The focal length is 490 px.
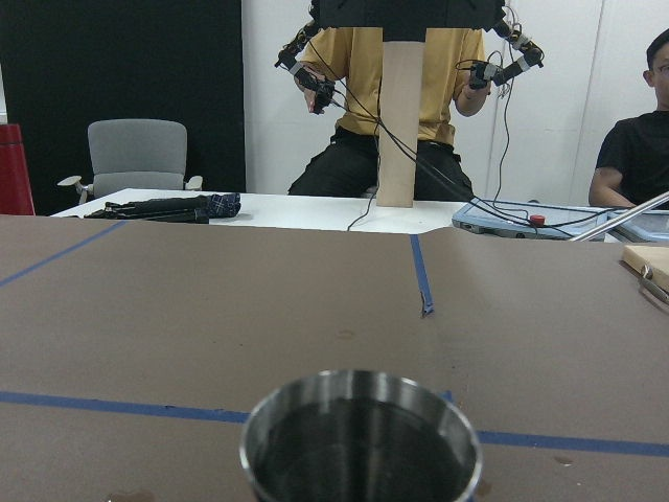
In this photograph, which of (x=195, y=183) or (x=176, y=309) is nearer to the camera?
(x=176, y=309)

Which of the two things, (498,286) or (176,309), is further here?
(498,286)

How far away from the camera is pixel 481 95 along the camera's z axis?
4.997 ft

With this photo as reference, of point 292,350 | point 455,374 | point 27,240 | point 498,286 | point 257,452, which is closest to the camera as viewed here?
point 257,452

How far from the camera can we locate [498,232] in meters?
0.999

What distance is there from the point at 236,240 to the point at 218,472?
1.298 feet

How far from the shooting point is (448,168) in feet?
4.916

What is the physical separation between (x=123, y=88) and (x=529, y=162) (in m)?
1.995

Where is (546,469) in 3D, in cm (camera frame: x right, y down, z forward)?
(10.9, 11.1, 25.0)

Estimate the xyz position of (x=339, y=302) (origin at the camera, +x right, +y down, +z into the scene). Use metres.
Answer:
(0.004, 0.045, 0.441)

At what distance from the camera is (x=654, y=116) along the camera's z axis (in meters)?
1.626

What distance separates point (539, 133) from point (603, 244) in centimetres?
198.1

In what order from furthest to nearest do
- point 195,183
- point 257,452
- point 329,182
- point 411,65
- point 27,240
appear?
point 195,183 > point 329,182 > point 411,65 > point 27,240 > point 257,452

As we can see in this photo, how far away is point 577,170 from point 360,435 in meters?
2.655

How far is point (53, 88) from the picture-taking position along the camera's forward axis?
2.268 meters

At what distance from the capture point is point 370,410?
11.7 cm

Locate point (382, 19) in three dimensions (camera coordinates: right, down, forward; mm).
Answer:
(107, -537, 1113)

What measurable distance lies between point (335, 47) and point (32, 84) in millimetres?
1579

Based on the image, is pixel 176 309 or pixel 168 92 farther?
pixel 168 92

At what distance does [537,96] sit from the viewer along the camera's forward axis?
7.670 feet

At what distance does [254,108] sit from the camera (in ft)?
7.939

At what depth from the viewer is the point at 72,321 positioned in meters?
0.395

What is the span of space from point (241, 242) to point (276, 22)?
2012 millimetres
